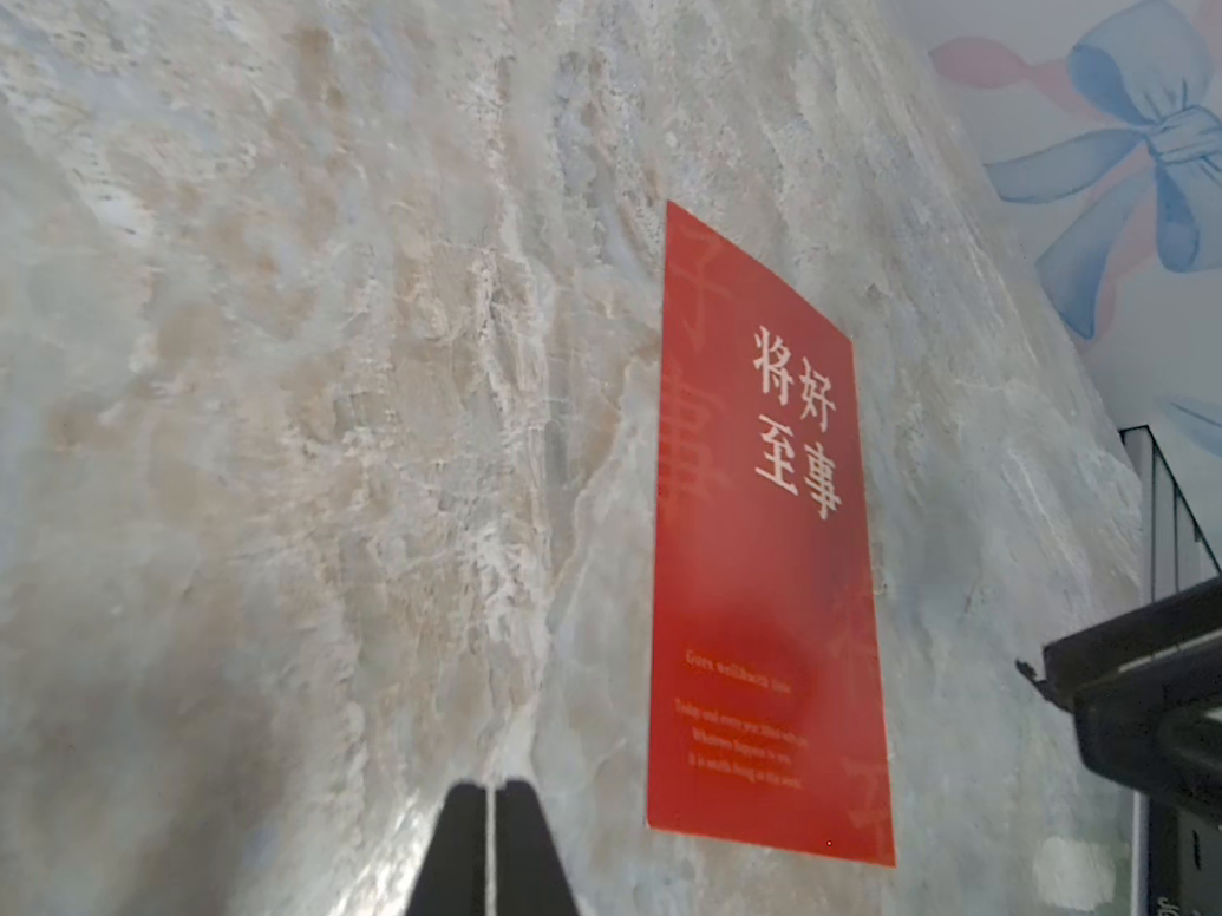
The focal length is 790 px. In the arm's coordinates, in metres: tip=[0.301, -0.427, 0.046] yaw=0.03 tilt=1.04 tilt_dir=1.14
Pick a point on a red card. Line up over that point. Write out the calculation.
Red card: at (765, 650)
Spot straight below the gripper: (358, 795)
Offset right in the image ~ 0.109 m
Offset up in the image ~ 0.024 m
Image right, in the arm's axes = (cos(yaw), sin(yaw)) = (cos(0.03), sin(0.03)) = (1.000, 0.030)
Image up, in the arm's axes = (-sin(yaw), cos(yaw)) = (-0.030, 1.000)
Move = offset right * image right + offset up * image up = 0.109 * (1.000, 0.030) + 0.024 * (-0.030, 1.000) = (0.108, 0.027) m
Goal = tip + move = (0.301, -0.427) + (0.108, 0.027) = (0.409, -0.400) m
Length of the move = sqrt(0.108**2 + 0.027**2) = 0.111 m
Lined up before the move (within 0.02 m)? 0.111 >= 0.02, so no
